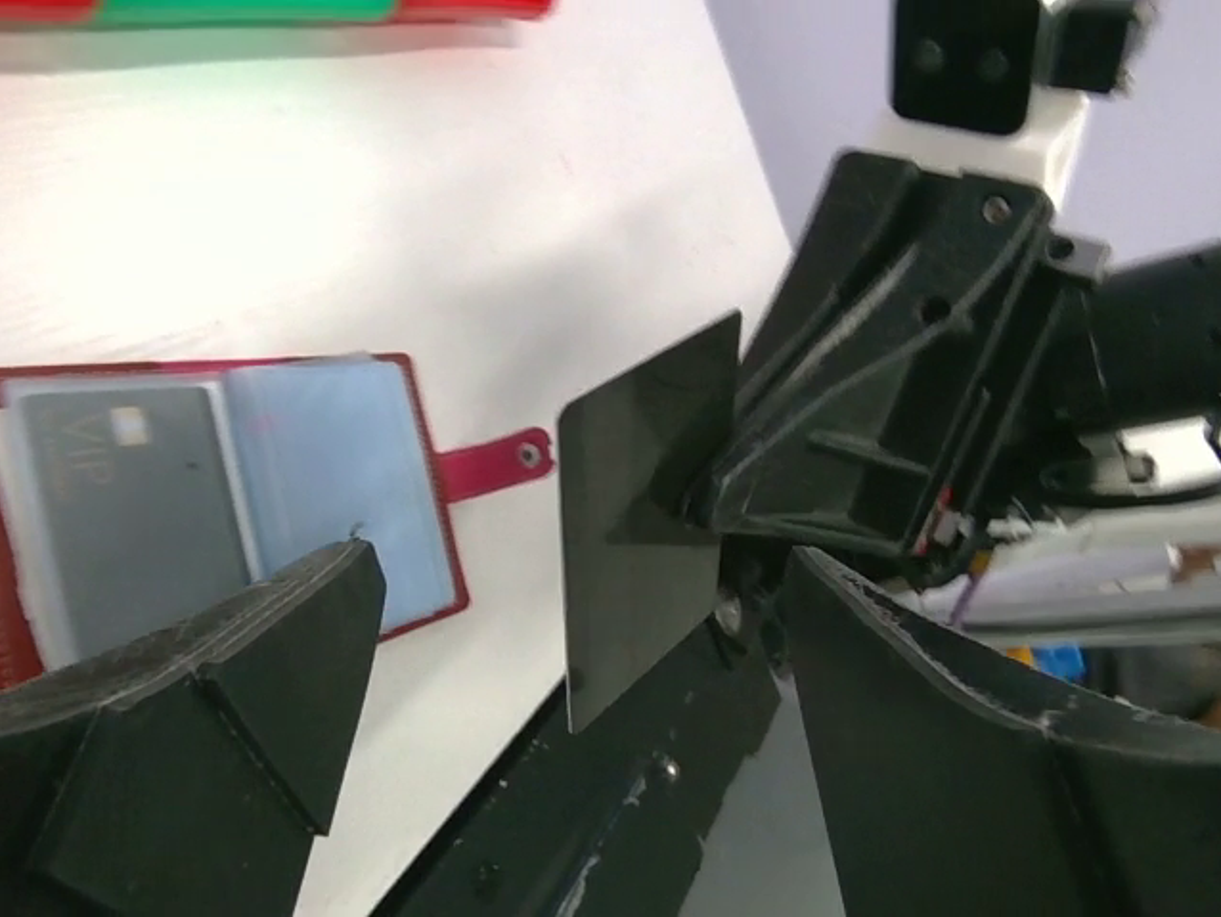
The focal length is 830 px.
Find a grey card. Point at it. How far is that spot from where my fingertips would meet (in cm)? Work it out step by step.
Where the fingertips would meet: pixel (578, 559), depth ~ 14.9 cm
Grey card: pixel (134, 506), depth ~ 23.0 cm
Ahead = object depth - fingertip depth = 23.0 - 14.9 = 8.1 cm
Right of the fingertips ~ -12.6 cm
Down from the fingertips ~ -0.6 cm
Straight-line distance = sqrt(ahead**2 + right**2 + down**2) = sqrt(8.1**2 + (-12.6)**2 + (-0.6)**2) = 15.0 cm
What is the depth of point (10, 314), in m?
0.218
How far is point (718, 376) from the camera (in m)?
0.167
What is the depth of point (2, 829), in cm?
5.9
